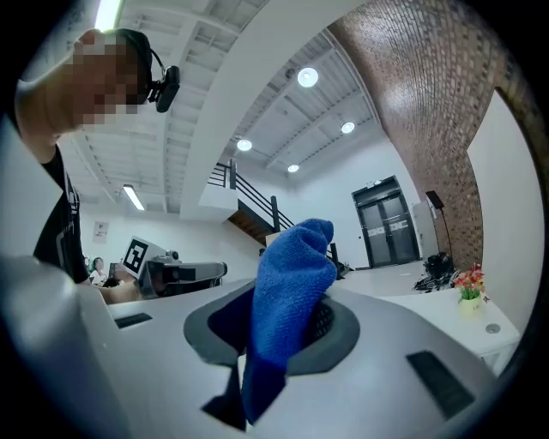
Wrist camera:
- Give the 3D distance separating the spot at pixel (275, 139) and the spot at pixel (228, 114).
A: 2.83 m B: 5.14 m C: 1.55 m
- B
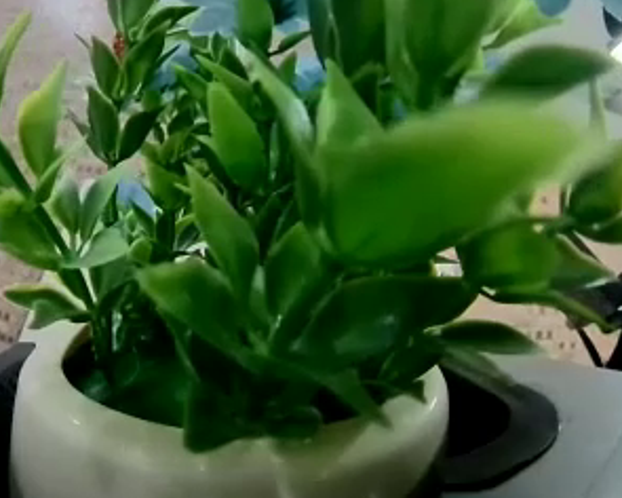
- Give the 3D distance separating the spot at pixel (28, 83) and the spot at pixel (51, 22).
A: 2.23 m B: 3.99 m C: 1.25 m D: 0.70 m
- D
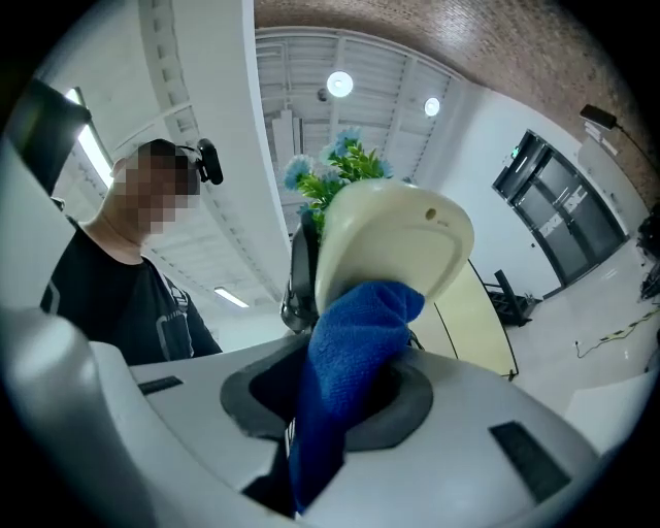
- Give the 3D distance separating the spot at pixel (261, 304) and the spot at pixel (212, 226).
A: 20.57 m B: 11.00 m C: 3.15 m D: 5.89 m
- C
